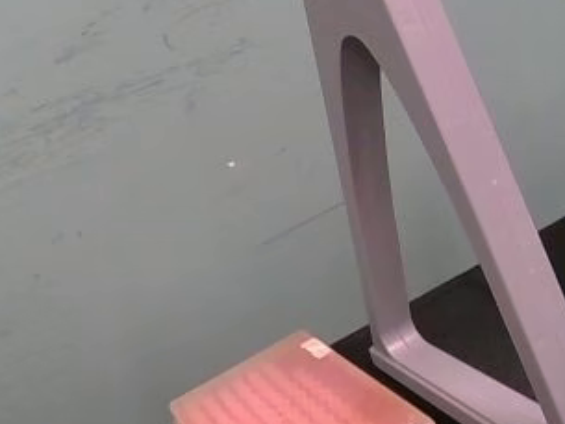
Operator: I need to know which is nearer the camera, the surface at 321,17 or the surface at 160,247.
Robot: surface at 321,17
Operator: I need to know which is nearer the camera, the surface at 23,71 or the surface at 308,119.
Robot: surface at 23,71
Operator: I need to know which is nearer the camera, the surface at 530,162 or the surface at 87,47.
Robot: surface at 87,47
